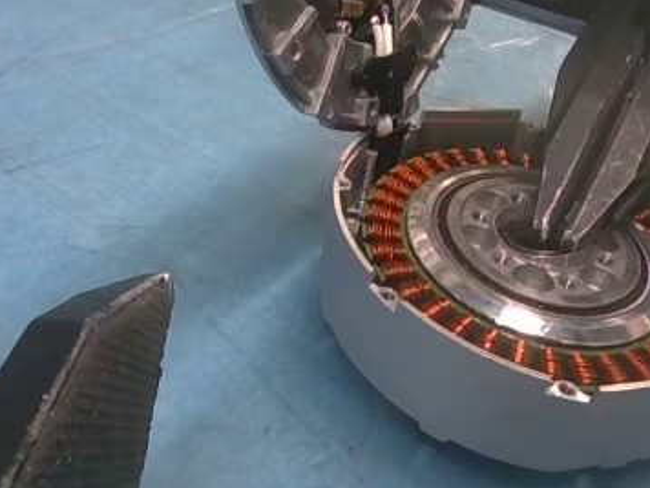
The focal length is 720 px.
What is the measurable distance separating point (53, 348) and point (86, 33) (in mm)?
216

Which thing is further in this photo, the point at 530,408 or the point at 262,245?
the point at 262,245

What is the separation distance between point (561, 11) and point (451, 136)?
4.2 centimetres

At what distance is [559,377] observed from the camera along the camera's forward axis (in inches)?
5.11

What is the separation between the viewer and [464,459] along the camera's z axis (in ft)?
0.485

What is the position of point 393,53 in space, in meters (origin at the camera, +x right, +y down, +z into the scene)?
(0.015, -0.043, 0.161)

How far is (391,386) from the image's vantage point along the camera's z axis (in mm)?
144

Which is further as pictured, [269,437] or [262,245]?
[262,245]

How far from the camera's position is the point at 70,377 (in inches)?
2.81

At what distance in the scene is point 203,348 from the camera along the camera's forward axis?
0.159 m

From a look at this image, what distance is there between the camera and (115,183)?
19.8cm

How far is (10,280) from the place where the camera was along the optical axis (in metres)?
0.166

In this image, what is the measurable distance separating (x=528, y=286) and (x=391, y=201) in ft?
0.116

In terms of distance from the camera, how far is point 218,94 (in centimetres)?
24.3

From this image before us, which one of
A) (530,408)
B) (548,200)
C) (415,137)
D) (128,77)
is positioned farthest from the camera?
(128,77)

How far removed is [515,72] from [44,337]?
25.2cm

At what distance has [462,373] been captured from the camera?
0.429ft

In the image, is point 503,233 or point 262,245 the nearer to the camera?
point 503,233

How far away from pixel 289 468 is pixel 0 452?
84 millimetres

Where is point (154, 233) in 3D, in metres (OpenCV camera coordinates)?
(-0.043, -0.003, 0.185)

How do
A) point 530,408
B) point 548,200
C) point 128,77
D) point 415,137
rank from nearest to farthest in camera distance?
point 530,408
point 548,200
point 415,137
point 128,77

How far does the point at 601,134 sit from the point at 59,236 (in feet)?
0.426

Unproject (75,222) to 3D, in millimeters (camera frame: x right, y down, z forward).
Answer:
(-63, -6, 184)
